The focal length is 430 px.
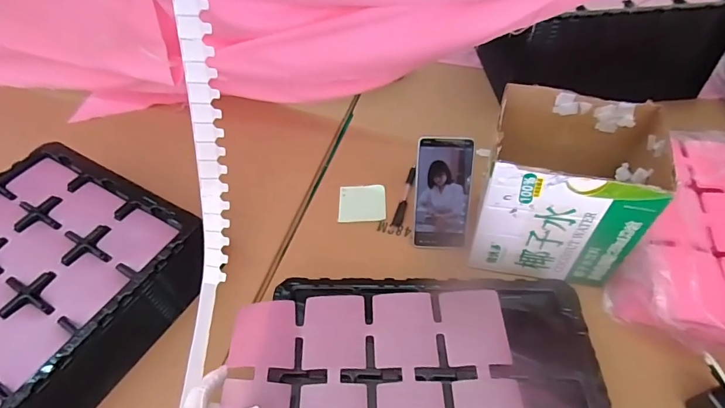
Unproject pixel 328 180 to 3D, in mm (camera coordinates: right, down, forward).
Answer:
(-59, -40, 741)

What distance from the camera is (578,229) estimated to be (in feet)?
1.669

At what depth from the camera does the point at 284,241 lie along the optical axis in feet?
2.189

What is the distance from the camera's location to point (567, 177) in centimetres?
45.1

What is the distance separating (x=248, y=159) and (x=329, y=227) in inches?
6.90

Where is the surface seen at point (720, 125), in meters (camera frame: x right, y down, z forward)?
(0.674, -0.147, 0.801)

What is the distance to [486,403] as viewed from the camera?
45.1 centimetres

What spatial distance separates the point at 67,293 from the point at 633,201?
26.13 inches

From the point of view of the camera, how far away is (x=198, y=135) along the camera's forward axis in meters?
0.435

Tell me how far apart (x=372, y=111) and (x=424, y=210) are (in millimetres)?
338

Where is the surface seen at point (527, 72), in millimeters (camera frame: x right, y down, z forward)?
(319, -255, 824)

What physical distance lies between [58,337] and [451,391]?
44.4cm

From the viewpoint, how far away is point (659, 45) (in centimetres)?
71.9

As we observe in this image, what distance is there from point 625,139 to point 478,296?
0.282 meters

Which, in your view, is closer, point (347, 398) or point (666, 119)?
point (347, 398)

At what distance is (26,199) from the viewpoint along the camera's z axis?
2.015ft

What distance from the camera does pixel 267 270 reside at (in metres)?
0.637

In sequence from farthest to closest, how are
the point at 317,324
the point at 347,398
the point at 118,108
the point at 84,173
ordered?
the point at 118,108 > the point at 84,173 > the point at 317,324 > the point at 347,398

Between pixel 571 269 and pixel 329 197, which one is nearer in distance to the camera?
pixel 571 269

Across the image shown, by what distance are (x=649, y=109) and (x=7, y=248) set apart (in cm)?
84.0

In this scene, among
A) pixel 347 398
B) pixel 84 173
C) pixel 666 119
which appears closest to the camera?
pixel 347 398

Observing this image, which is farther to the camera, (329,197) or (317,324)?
(329,197)

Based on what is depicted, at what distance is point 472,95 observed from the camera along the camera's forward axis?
878mm
